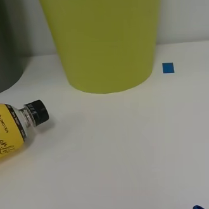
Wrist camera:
In this photo, does the light green bin at (x=99, y=10) lie less than 0.7 m from the point the shot was taken from? -> Yes.
Now determine: the surface at (x=42, y=185) or the surface at (x=152, y=98), which is farther from the camera? Reply in plain English. -> The surface at (x=152, y=98) sits farther back.
Which is closest to the camera between the surface at (x=143, y=56) and the surface at (x=40, y=148)? Reply in plain English. -> The surface at (x=40, y=148), I think.
What's the camera's distance to the surface at (x=87, y=169)? Use m. Reply in plain English. -> I'd say 0.282 m.
What is the range offset of the surface at (x=160, y=52) behind the surface at (x=16, y=187)? Use m. Reply in plain English. -> Close to 0.242 m.
